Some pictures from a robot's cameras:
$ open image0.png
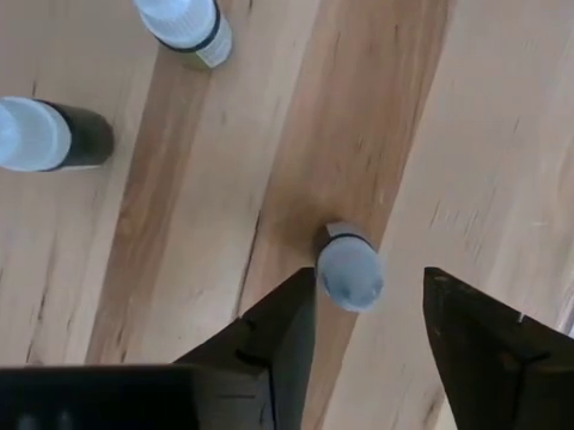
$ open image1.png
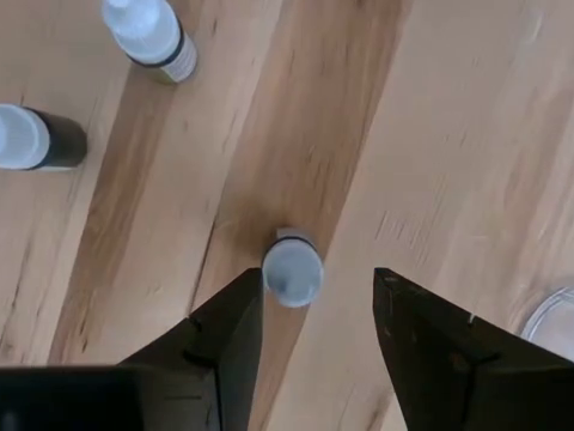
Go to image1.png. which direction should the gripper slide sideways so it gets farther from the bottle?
right

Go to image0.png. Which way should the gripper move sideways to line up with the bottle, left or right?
left

